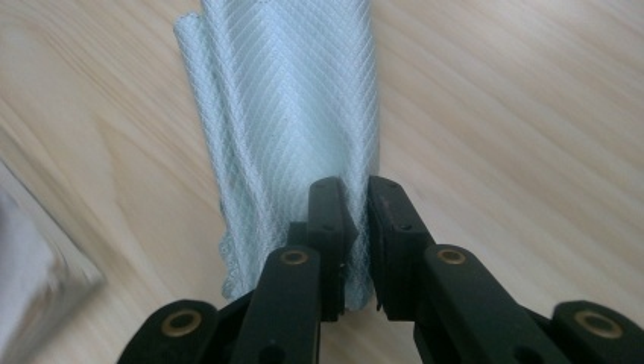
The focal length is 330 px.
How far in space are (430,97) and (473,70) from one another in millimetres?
22

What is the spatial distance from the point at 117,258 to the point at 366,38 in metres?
0.117

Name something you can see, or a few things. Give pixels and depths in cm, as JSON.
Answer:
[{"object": "cloth", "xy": [289, 97], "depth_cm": 11.2}]

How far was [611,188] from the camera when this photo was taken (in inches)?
4.65

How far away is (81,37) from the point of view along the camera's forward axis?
144 mm

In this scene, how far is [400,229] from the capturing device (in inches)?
2.87

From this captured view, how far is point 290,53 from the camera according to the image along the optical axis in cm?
11.7

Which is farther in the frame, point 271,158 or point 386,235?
point 271,158

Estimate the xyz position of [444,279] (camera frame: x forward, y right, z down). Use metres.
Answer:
(0.061, 0.023, 0.018)

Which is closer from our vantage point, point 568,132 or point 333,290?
point 333,290

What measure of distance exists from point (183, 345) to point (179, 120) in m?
0.103

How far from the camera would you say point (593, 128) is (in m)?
0.124

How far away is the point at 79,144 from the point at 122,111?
0.82 inches

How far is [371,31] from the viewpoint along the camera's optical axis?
0.113 metres

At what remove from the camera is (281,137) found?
0.107 metres

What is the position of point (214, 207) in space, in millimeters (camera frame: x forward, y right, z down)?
(114, -37, 9)

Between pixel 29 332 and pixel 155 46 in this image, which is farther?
pixel 155 46

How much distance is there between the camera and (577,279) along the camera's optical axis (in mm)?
111
